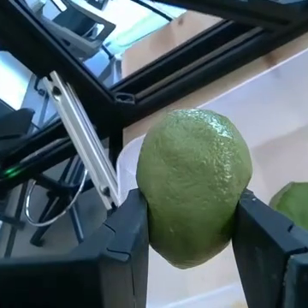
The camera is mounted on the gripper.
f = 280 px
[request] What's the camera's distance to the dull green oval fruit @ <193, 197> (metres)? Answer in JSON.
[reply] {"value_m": 0.089}
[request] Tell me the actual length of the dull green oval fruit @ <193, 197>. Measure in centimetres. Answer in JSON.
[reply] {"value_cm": 5.5}
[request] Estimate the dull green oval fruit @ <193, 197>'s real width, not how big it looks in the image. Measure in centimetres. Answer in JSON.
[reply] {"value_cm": 3.6}
